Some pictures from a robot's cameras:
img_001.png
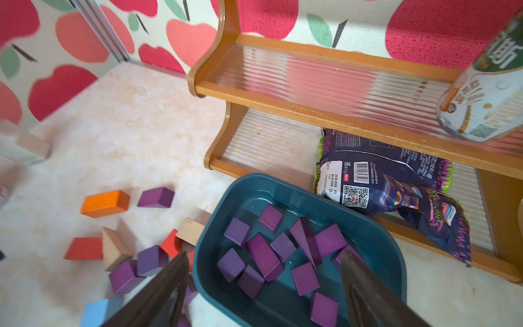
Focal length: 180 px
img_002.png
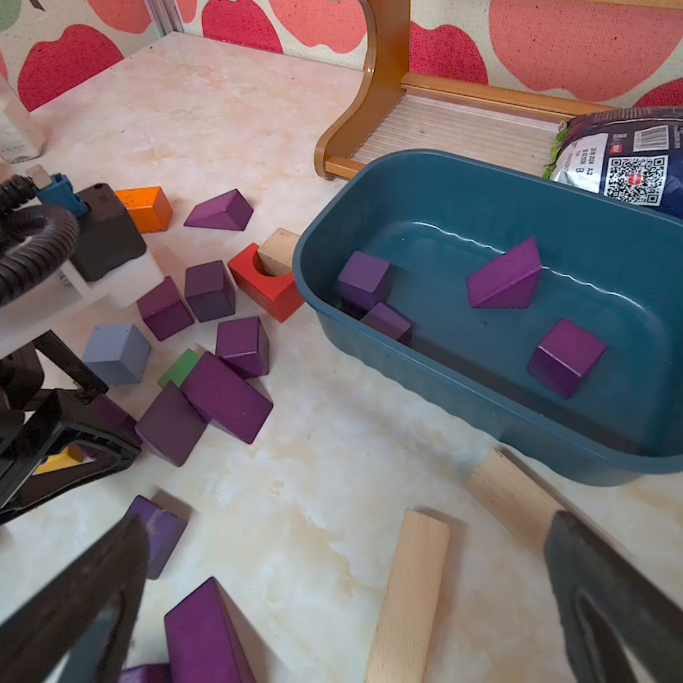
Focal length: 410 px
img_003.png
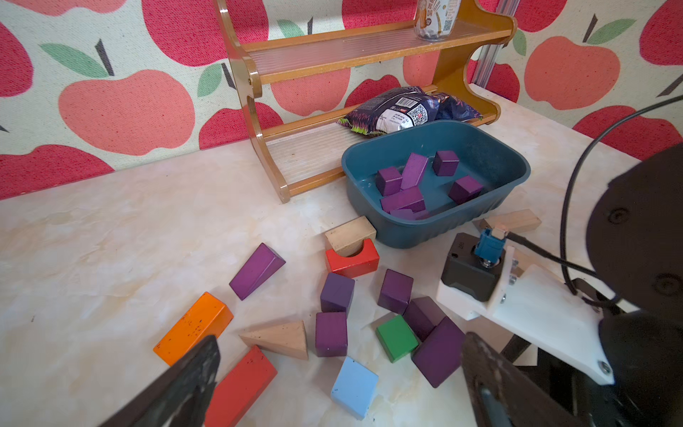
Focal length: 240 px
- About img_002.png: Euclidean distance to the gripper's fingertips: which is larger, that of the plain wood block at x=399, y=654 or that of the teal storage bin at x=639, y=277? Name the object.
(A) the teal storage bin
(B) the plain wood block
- (A)
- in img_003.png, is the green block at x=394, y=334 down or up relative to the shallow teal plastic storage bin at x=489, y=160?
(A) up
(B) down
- (B)
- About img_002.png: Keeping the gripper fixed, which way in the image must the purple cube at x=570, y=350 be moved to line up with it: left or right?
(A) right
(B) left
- (B)
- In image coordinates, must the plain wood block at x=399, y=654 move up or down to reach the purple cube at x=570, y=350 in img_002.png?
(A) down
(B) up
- (B)
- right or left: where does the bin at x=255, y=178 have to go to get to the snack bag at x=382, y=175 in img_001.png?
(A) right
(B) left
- (A)
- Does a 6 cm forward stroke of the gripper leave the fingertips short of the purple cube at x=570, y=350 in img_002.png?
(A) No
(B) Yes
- (B)
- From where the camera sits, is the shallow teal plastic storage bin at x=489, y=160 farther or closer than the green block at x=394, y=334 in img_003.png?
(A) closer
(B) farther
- (B)
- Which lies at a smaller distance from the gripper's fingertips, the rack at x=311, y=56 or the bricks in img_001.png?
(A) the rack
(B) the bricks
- (B)
